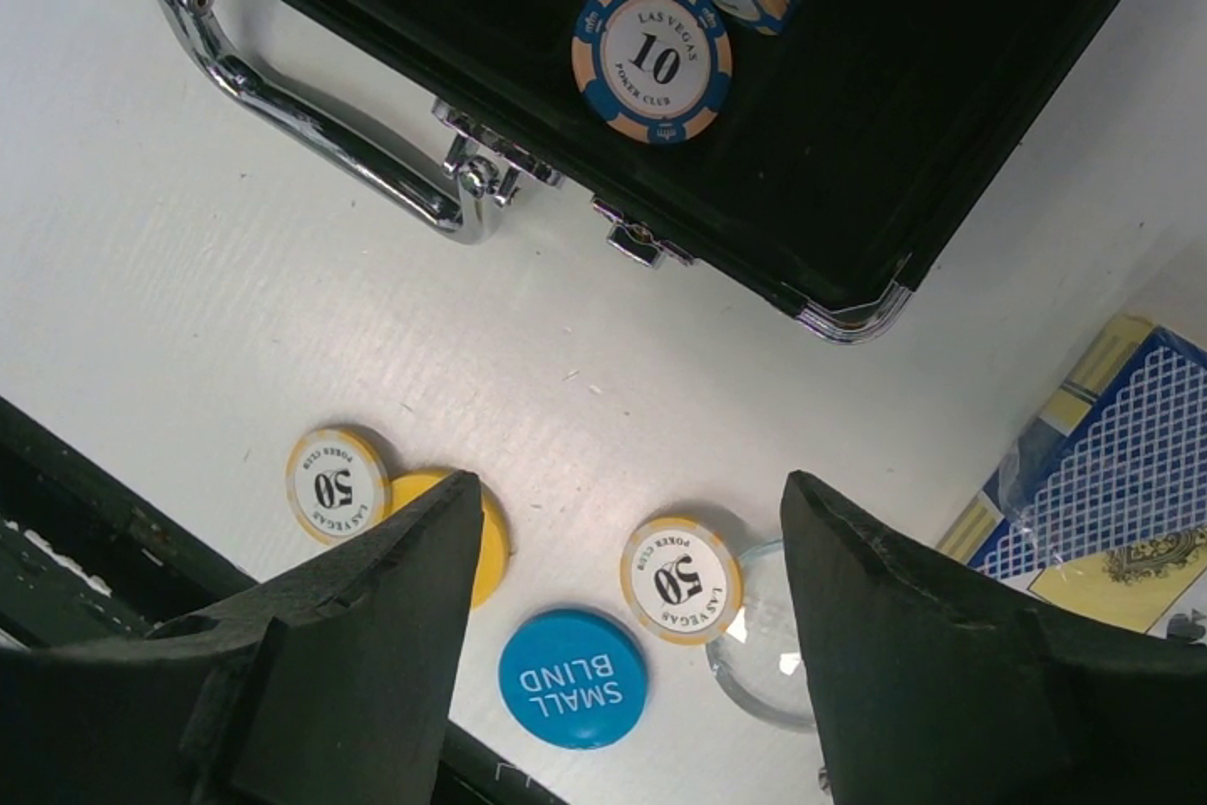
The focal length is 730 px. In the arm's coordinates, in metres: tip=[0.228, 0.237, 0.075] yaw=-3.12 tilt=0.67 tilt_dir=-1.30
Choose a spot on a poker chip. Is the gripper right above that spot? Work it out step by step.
Poker chip: at (651, 54)
Where the gripper would land: (676, 403)
Error right in the picture ≈ -0.004 m
Error up in the picture ≈ 0.091 m
Picture right, in the arm's axes = (cos(yaw), sin(yaw)) = (cos(-3.12), sin(-3.12)) = (-1.000, -0.022)
Picture up, in the arm's axes = (-sin(yaw), cos(yaw)) = (0.022, -1.000)
Move = error right × picture right + error up × picture up = -0.004 × (-1.000, -0.022) + 0.091 × (0.022, -1.000) = (0.006, -0.091) m
Goal = tip + move = (0.228, 0.237) + (0.006, -0.091) = (0.234, 0.146) m
Length of the move = √(0.006² + (-0.091)²) = 0.091 m
Lined up (within 0.02 m)? 0.091 ≥ 0.02, so no
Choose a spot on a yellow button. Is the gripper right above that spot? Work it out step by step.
Yellow button: at (498, 554)
Where the gripper would land: (676, 403)
Error right in the picture ≈ -0.055 m
Error up in the picture ≈ -0.051 m
Picture right, in the arm's axes = (cos(yaw), sin(yaw)) = (cos(-3.12), sin(-3.12)) = (-1.000, -0.022)
Picture up, in the arm's axes = (-sin(yaw), cos(yaw)) = (0.022, -1.000)
Move = error right × picture right + error up × picture up = -0.055 × (-1.000, -0.022) + (-0.051) × (0.022, -1.000) = (0.054, 0.052) m
Goal = tip + move = (0.228, 0.237) + (0.054, 0.052) = (0.282, 0.289) m
Length of the move = √(0.054² + 0.052²) = 0.075 m
Lined up (within 0.02 m)? 0.075 ≥ 0.02, so no
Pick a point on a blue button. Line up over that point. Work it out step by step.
Blue button: at (572, 661)
Where the gripper would land: (676, 403)
Error right in the picture ≈ -0.031 m
Error up in the picture ≈ -0.086 m
Picture right, in the arm's axes = (cos(yaw), sin(yaw)) = (cos(-3.12), sin(-3.12)) = (-1.000, -0.022)
Picture up, in the arm's axes = (-sin(yaw), cos(yaw)) = (0.022, -1.000)
Move = error right × picture right + error up × picture up = -0.031 × (-1.000, -0.022) + (-0.086) × (0.022, -1.000) = (0.029, 0.087) m
Goal = tip + move = (0.228, 0.237) + (0.029, 0.087) = (0.257, 0.324) m
Length of the move = √(0.029² + 0.087²) = 0.092 m
Lined up before moving (within 0.02 m)? 0.092 ≥ 0.02, so no
